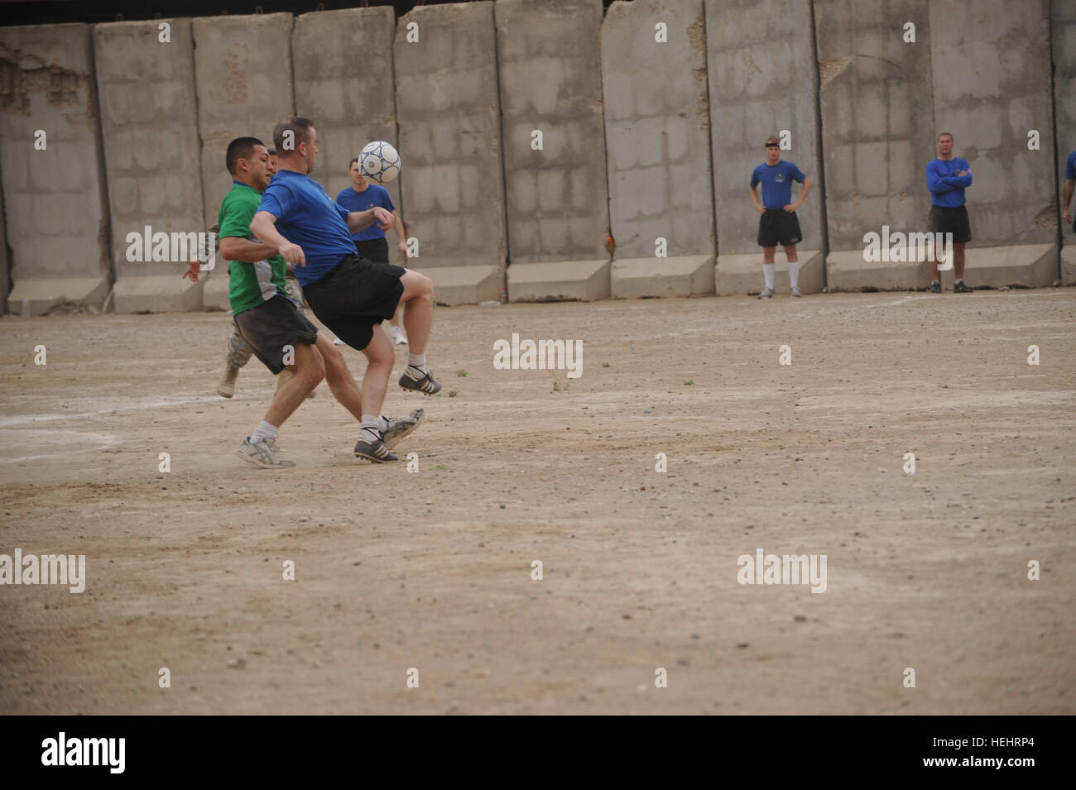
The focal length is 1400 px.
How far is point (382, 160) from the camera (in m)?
9.28
